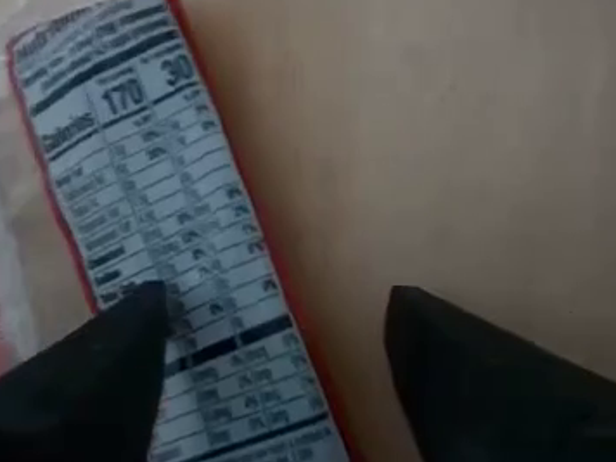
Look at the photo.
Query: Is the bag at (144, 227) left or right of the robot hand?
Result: left
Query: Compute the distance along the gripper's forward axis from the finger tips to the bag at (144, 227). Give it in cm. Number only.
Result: 0.8
